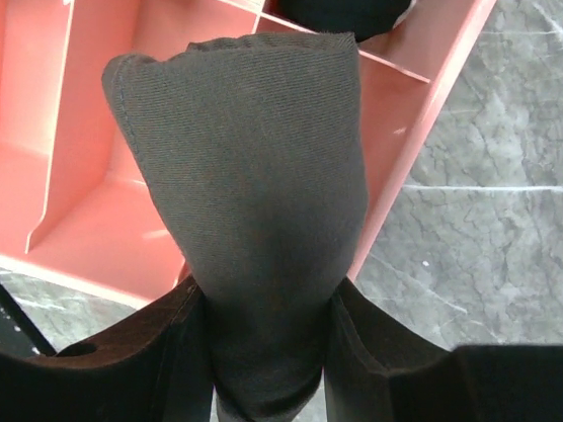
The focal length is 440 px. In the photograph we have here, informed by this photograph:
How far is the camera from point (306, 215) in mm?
94

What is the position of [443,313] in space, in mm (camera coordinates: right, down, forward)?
(102, 65, 275)

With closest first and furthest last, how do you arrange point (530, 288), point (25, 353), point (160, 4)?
point (160, 4), point (530, 288), point (25, 353)

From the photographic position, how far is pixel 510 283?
10.42 inches

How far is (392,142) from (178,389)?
102mm

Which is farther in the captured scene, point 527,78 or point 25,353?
point 25,353

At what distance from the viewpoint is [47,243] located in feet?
0.599

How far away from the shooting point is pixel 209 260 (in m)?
0.099

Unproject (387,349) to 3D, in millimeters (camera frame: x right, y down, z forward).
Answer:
(18, 23, 73)

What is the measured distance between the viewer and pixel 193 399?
0.320ft

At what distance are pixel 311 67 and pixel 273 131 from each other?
0.55 inches

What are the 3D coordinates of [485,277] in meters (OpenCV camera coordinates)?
(0.124, 0.041, 0.263)

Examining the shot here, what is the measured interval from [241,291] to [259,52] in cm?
5.2

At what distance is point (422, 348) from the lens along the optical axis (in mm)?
74

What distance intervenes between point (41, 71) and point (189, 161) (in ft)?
0.587

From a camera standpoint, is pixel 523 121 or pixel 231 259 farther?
pixel 523 121

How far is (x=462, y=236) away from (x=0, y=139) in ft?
0.858

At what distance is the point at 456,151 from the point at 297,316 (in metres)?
0.163

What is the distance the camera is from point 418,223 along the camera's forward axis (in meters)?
0.249

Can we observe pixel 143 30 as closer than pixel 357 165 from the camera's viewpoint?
No

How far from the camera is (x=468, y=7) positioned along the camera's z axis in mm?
130

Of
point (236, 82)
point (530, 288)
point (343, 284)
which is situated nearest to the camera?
point (236, 82)

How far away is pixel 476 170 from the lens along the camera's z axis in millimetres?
234
